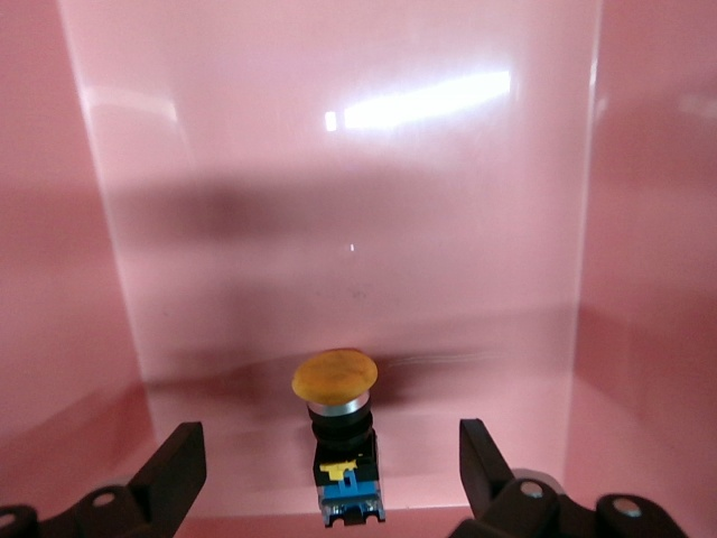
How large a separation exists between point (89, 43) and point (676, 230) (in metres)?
0.233

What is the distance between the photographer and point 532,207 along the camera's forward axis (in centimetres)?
19.3

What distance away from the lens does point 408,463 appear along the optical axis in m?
0.234

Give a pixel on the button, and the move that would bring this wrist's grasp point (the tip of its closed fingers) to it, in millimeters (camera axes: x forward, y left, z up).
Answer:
(336, 432), offset (28, 0, -12)

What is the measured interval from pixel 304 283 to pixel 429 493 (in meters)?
0.139

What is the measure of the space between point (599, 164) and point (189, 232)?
0.591ft

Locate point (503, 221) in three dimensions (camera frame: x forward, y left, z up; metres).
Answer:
(0.195, -0.064, 0.022)

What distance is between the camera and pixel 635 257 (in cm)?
15.9

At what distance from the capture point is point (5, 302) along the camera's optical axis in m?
0.152

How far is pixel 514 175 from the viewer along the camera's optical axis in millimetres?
190

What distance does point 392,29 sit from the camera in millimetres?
174

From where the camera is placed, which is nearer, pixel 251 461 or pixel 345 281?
pixel 345 281

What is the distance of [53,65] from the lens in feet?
0.571

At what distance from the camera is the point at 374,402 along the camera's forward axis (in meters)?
0.223

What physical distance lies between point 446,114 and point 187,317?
0.153 meters

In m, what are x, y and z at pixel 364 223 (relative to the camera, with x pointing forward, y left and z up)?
(0.197, -0.002, 0.021)

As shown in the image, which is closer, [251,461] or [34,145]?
[34,145]

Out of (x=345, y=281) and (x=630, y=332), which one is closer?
(x=630, y=332)
